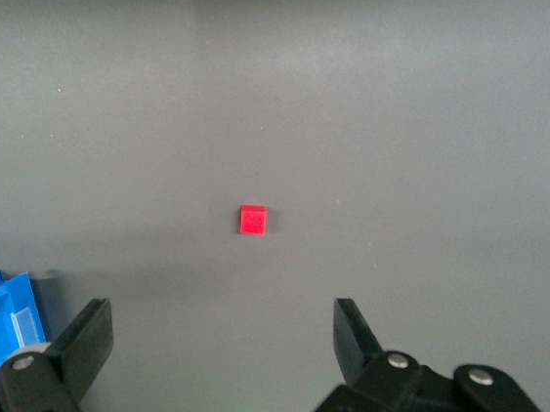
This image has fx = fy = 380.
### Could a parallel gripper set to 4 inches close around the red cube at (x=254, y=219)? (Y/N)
Y

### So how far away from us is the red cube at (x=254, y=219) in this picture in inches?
In camera coordinates, the red cube at (x=254, y=219) has a depth of 22.3 inches.

